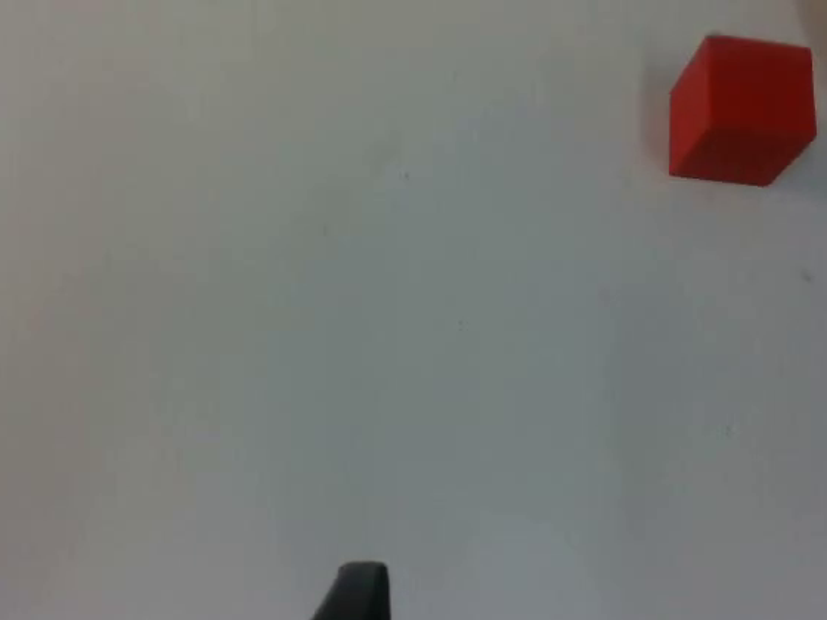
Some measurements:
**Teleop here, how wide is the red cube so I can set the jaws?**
approximately 0.071 metres

